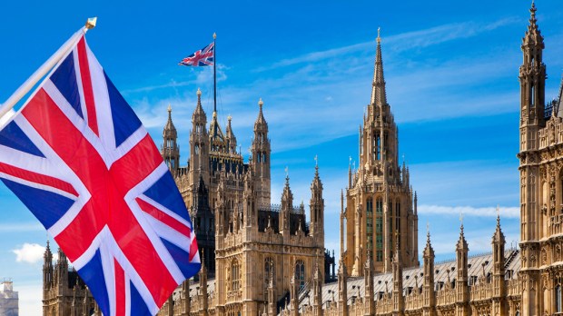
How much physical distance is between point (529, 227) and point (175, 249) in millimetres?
49765

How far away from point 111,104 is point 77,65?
3.91ft

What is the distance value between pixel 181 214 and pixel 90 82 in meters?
3.62

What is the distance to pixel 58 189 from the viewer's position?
29.5 m

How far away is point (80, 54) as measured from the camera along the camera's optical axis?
97.0 ft

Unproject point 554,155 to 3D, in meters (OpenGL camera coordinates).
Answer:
(15.31, 0.13, -76.94)

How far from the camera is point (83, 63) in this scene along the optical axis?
29688mm

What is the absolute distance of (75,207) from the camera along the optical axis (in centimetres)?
2981

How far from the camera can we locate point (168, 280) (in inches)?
1210

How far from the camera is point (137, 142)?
30453 millimetres

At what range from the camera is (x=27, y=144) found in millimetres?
29094

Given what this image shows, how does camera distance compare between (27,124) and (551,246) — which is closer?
(27,124)

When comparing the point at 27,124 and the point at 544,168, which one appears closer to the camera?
the point at 27,124

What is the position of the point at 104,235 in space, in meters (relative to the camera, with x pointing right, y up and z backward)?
(-3.87, -1.70, -30.06)

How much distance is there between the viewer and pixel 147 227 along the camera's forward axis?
30.4 m

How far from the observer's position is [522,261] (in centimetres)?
7850

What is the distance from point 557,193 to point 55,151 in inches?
2007

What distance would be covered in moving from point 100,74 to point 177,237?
161 inches

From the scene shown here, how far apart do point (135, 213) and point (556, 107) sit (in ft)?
173

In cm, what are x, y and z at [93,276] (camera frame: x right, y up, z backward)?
(-410, -259, -3002)

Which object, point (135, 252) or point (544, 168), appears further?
point (544, 168)
